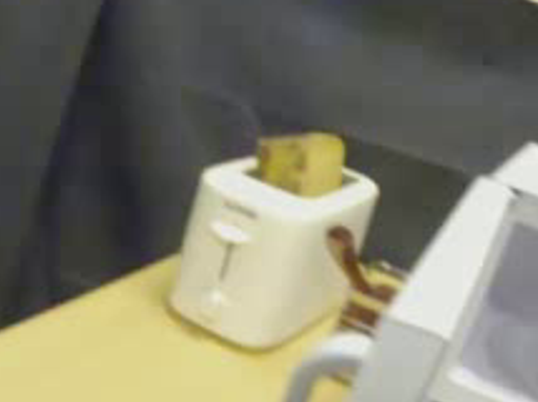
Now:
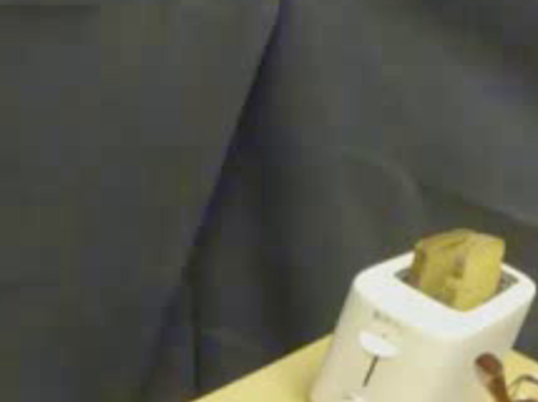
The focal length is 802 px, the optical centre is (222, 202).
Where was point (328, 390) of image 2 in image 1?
[186, 287]
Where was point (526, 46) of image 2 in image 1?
out of view
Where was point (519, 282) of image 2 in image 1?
[360, 181]
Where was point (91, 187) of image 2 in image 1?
out of view
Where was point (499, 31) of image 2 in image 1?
out of view
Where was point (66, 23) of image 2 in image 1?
out of view
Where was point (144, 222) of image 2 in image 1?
out of view
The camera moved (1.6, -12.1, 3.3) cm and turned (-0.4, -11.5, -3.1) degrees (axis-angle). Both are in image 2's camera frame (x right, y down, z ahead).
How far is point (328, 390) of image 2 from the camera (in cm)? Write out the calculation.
Match in image 1: (186, 287)
Lens distortion: too large to triangulate
Estimated depth ~ 79.4 cm
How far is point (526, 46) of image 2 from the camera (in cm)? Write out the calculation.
Match in image 1: out of view, so can't triangulate
Estimated depth ~ 101.1 cm
